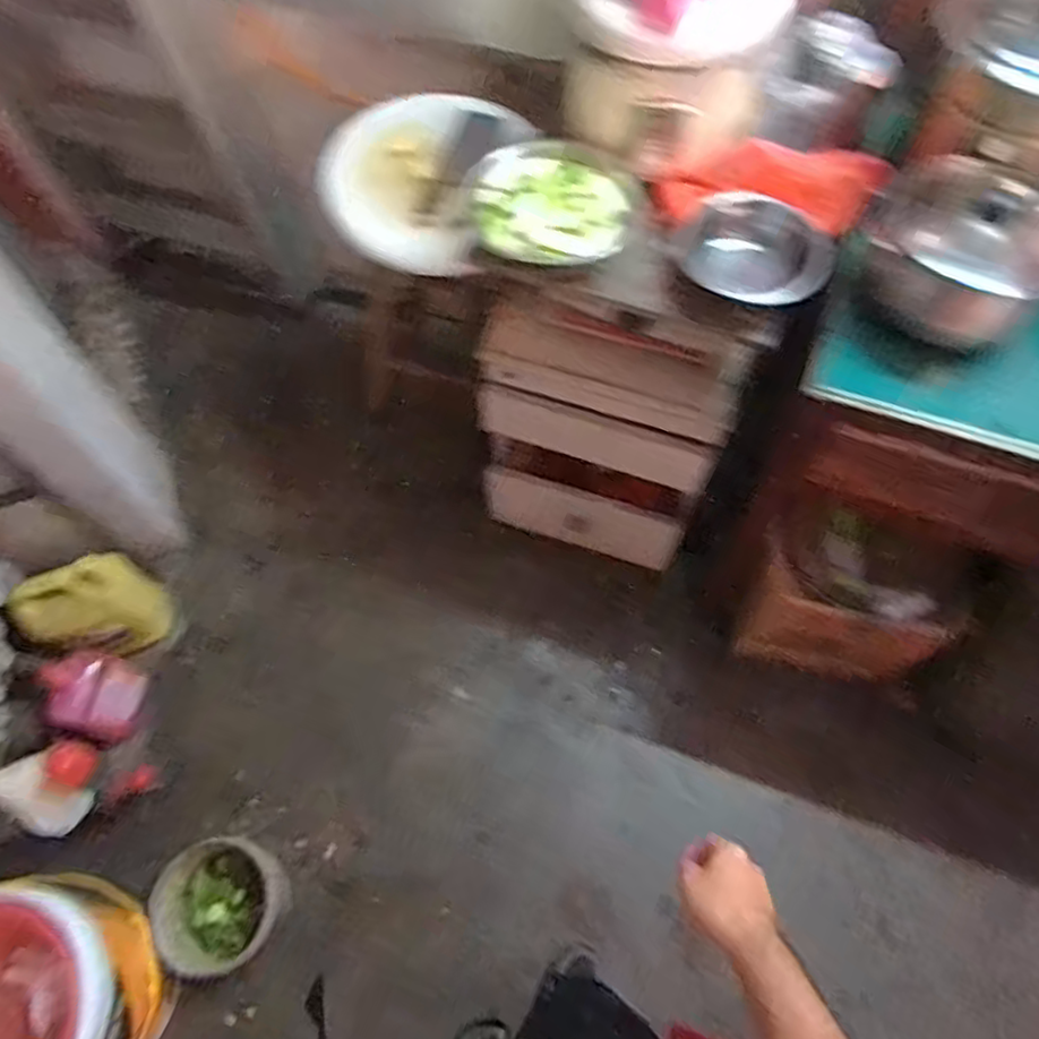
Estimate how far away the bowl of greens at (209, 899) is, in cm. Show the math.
Edges: (219, 835), (219, 979)
Real size ≈ 25.3 cm
Size in the image = 979 − 835 = 144 px
Focal length ≈ 720 px
Depth = focal length × real size ÷ size in the image = 720 × 25.3 ÷ 144 = 126.5 cm
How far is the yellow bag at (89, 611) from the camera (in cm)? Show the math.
Edges: (0, 606), (177, 606)
Real size ≈ 35.0 cm
Size in the image = 177 − 0 = 177 px
Depth = focal length × real size ÷ size in the image = 720 × 35.0 ÷ 177 = 142.4 cm
